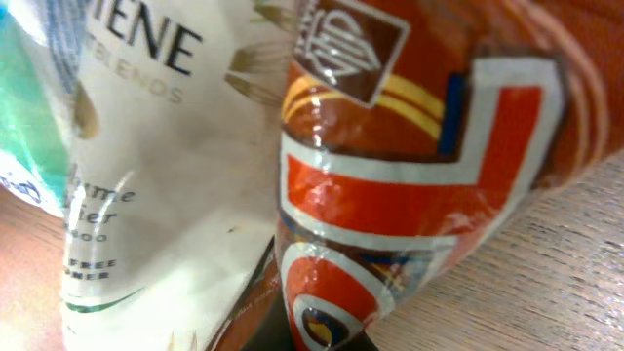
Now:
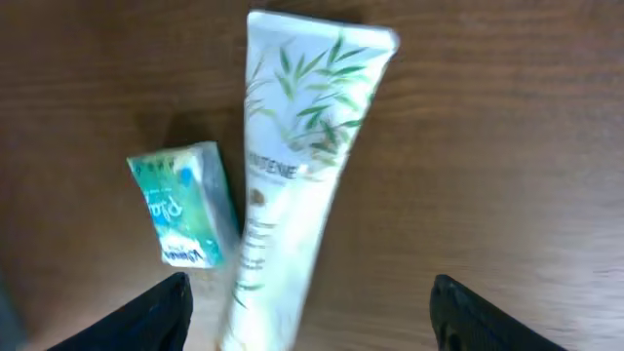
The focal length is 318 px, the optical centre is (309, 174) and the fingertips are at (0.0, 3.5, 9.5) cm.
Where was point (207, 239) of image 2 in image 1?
[53, 172]
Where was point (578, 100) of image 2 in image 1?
out of view
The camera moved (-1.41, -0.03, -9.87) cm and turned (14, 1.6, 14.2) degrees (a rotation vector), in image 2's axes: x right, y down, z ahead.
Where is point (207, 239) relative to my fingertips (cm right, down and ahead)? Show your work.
Same point in image 1: (53, 172)
Lens distortion: small
With the camera's turn undone = (53, 172) rotated by (-14, -1.6, -14.2) degrees = (41, 322)
Parallax in x = 41 − 207 = -166 px
Pixels from centre = 41 − 309 = -268 px
Depth = (focal length × move right − pixels from centre × move ahead) ÷ parallax = (318 × (-1.41) − (-268) × (-9.87)) ÷ (-166) = (-448.38 − 2645.16) ÷ (-166) = -3093.54 ÷ (-166) = 18.6 cm
Right of the camera = (x − centre x) × depth ÷ focal length = (207 − 309) × 18.6 ÷ 318 = -6.0 cm
Down from the camera = (y − centre y) × depth ÷ focal length = (239 − 174) × 18.6 ÷ 318 = 3.8 cm
Offset = (right, down, depth) − fingertips = (-6.0, 3.8, 18.6) − (0.0, 3.5, 9.5) = (-6.0, 0.3, 9.1) cm
Between the fingers? no
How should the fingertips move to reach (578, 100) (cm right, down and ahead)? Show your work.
Same point in image 1: out of view, so can't triangulate
Estimated depth ≈ 13.5 cm
Right of the camera ≈ 11.6 cm
Down from the camera ≈ -3.2 cm
Offset = (right, down, depth) − fingertips = (11.6, -3.2, 13.5) − (0.0, 3.5, 9.5) = (11.6, -6.7, 4.0) cm
Between the fingers? no
